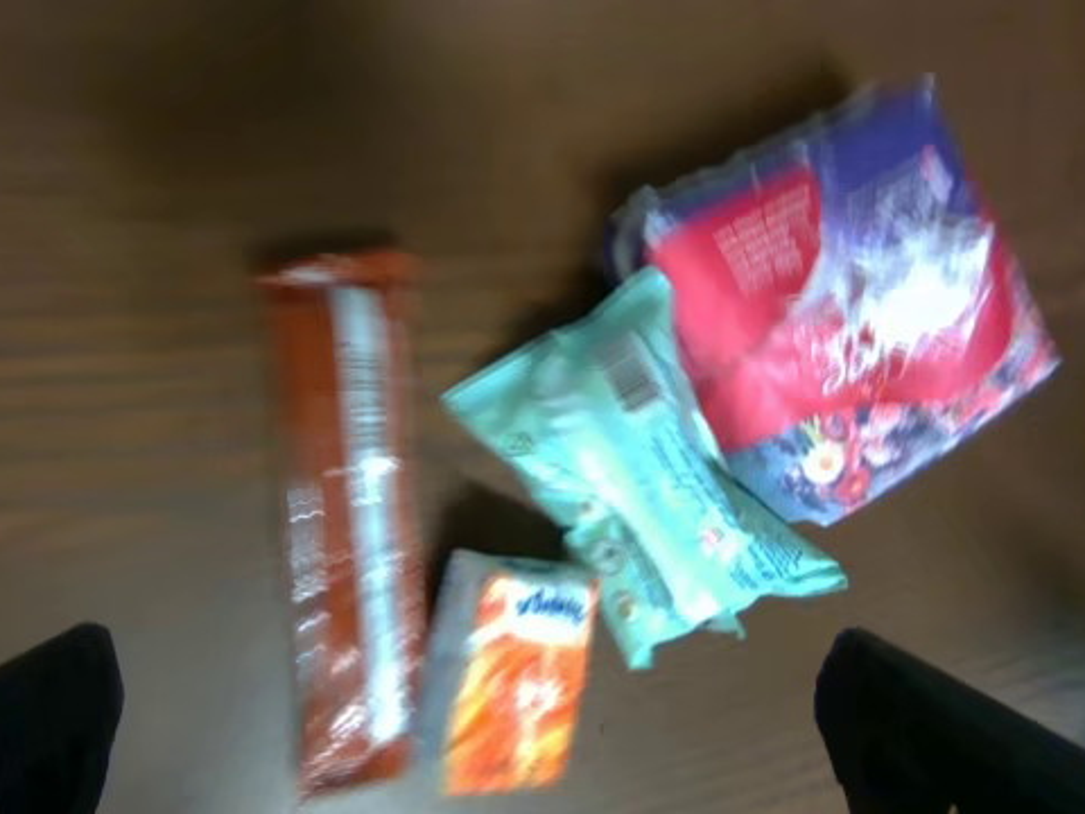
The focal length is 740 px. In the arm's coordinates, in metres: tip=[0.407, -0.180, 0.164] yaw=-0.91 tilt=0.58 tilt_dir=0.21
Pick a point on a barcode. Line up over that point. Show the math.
Barcode: pixel (622, 353)
Spot straight below the gripper: (335, 539)
Offset right in the picture ≈ 0.087 m
Offset up in the picture ≈ 0.060 m
Picture right, in the arm's axes = (cos(yaw), sin(yaw)) = (cos(-0.91), sin(-0.91)) = (0.614, -0.790)
Picture up, in the arm's axes = (-sin(yaw), cos(yaw)) = (0.790, 0.614)
Move = offset right × picture right + offset up × picture up = 0.087 × (0.614, -0.790) + 0.060 × (0.790, 0.614) = (0.101, -0.032) m
Target = tip + move = (0.407, -0.180) + (0.101, -0.032) = (0.508, -0.212) m
Length of the move = √(0.101² + (-0.032)²) = 0.106 m
Lined up to begin with (within 0.02 m)? 0.106 ≥ 0.02, so no
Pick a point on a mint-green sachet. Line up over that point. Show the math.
Mint-green sachet: pixel (582, 410)
Spot straight below the gripper: (335, 539)
Offset right in the picture ≈ 0.075 m
Offset up in the picture ≈ 0.042 m
Picture right, in the arm's axes = (cos(yaw), sin(yaw)) = (cos(-0.91), sin(-0.91)) = (0.614, -0.790)
Picture up, in the arm's axes = (-sin(yaw), cos(yaw)) = (0.790, 0.614)
Move = offset right × picture right + offset up × picture up = 0.075 × (0.614, -0.790) + 0.042 × (0.790, 0.614) = (0.079, -0.033) m
Target = tip + move = (0.407, -0.180) + (0.079, -0.033) = (0.486, -0.213) m
Length of the move = √(0.079² + (-0.033)²) = 0.086 m
Lined up to begin with (within 0.02 m)? 0.086 ≥ 0.02, so no
